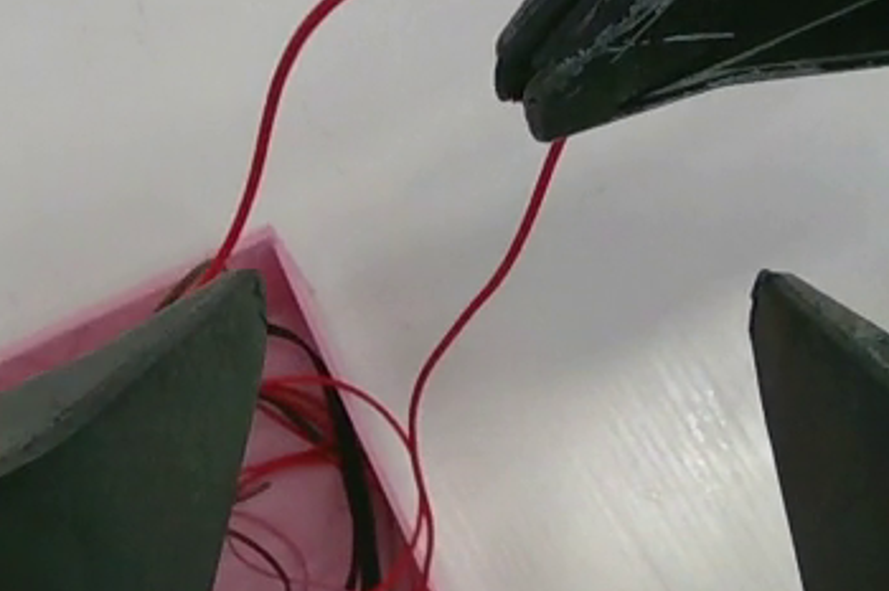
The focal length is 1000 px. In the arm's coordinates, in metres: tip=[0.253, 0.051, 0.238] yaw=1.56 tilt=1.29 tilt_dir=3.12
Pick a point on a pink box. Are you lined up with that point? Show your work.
Pink box: pixel (346, 587)
Where the gripper would land if lowered straight down: (497, 478)
Offset right in the picture ≈ -0.051 m
Offset up in the picture ≈ -0.037 m
Picture right, in the arm's axes = (cos(yaw), sin(yaw)) = (cos(1.56), sin(1.56)) = (0.011, 1.000)
Picture up, in the arm's axes = (-sin(yaw), cos(yaw)) = (-1.000, 0.011)
Move = offset right × picture right + offset up × picture up = -0.051 × (0.011, 1.000) + (-0.037) × (-1.000, 0.011) = (0.036, -0.051) m
Goal = tip + move = (0.253, 0.051) + (0.036, -0.051) = (0.289, 0.000) m
Distance to move = √(0.036² + (-0.051)²) = 0.062 m
Lined up (within 0.02 m)? 0.062 ≥ 0.02, so no
